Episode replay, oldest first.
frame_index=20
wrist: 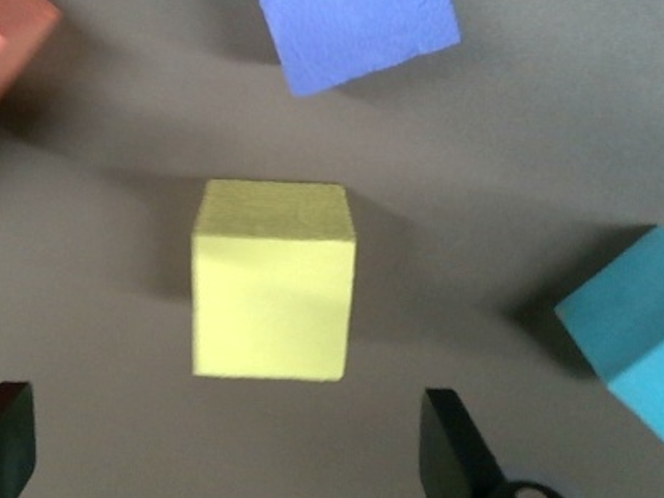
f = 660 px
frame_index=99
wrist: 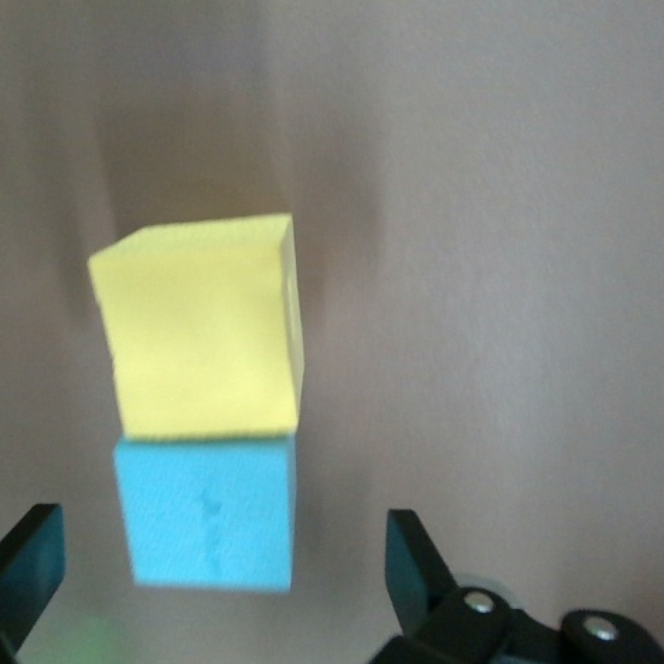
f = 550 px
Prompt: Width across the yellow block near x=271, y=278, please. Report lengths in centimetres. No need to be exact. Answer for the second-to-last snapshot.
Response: 6 centimetres

